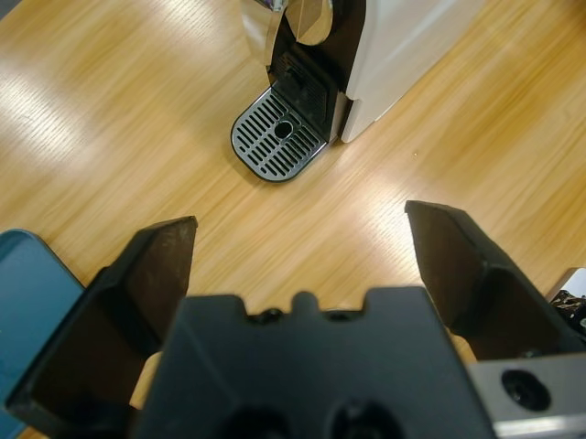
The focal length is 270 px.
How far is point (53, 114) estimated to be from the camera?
303mm

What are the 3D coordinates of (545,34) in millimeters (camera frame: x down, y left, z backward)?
(-246, -297, -312)

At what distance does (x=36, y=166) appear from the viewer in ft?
0.982

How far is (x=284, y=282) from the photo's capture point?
0.294m

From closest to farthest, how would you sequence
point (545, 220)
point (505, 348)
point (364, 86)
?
1. point (505, 348)
2. point (364, 86)
3. point (545, 220)

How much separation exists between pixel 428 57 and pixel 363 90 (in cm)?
12.2

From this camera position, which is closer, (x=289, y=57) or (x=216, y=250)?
(x=289, y=57)

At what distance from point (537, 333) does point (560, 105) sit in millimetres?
391

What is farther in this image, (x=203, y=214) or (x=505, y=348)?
(x=203, y=214)

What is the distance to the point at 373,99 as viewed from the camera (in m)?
0.227

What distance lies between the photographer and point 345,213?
11.75 inches

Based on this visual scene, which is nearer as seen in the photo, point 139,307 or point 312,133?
point 139,307

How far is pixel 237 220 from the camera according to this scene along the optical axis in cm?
29.7

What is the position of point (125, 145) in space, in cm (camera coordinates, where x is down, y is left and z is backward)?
(-10.1, 19.3, -30.1)

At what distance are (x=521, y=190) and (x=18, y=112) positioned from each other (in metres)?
0.581

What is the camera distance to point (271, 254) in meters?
0.295

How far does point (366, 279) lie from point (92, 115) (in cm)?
35.7

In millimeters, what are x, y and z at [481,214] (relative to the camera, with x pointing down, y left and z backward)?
(-25, -200, -298)

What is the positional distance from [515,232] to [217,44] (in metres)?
0.395

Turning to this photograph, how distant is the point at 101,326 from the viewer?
0.230ft

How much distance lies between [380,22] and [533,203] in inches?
11.21

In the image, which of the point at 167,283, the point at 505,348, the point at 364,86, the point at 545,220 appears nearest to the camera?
the point at 505,348

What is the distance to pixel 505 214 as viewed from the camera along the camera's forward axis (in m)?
0.298
